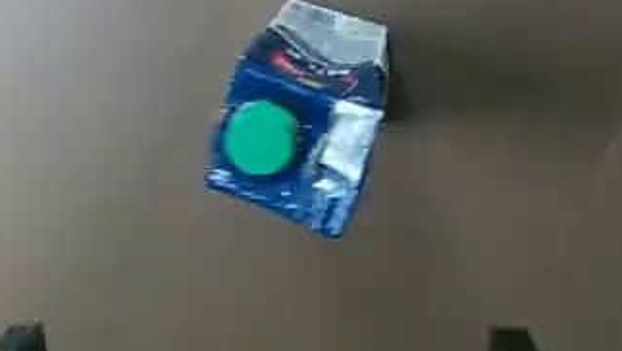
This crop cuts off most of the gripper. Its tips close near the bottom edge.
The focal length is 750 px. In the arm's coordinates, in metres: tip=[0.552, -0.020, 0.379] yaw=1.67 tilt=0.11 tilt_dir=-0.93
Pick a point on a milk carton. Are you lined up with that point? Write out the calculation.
Milk carton: at (295, 120)
Where the gripper would land: (335, 125)
Gap right in the image ≈ -0.018 m
Gap up in the image ≈ 0.001 m
Image right, in the arm's axes = (cos(yaw), sin(yaw)) = (cos(1.67), sin(1.67)) = (-0.099, 0.995)
Image up, in the arm's axes = (-sin(yaw), cos(yaw)) = (-0.995, -0.099)
Move = gap right * image right + gap up * image up = -0.018 * (-0.099, 0.995) + 0.001 * (-0.995, -0.099) = (0.001, -0.018) m
Goal = tip + move = (0.552, -0.020) + (0.001, -0.018) = (0.553, -0.038) m
Length of the move = sqrt(0.001^2 + (-0.018)^2) = 0.018 m
Lined up (within 0.02 m)? 0.018 < 0.02, so yes
